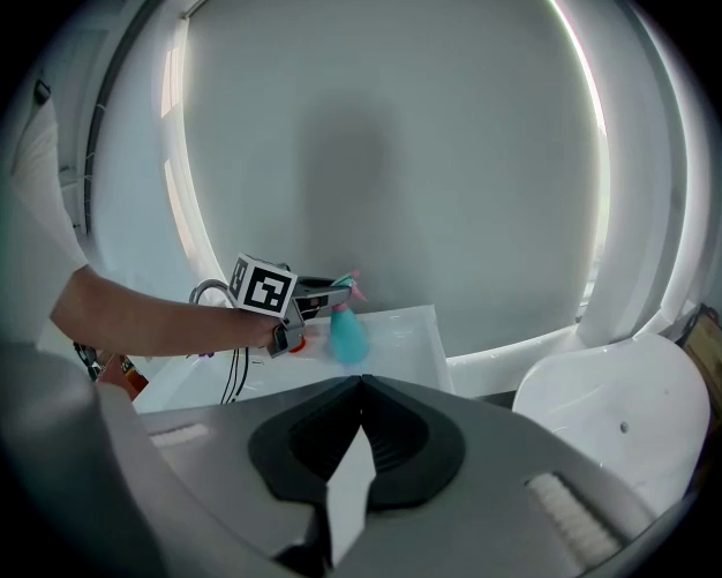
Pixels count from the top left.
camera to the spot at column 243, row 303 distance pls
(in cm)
20.4 cm

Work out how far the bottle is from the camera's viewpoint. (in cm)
36.2 cm

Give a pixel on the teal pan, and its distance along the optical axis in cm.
There isn't a teal pan in this view.

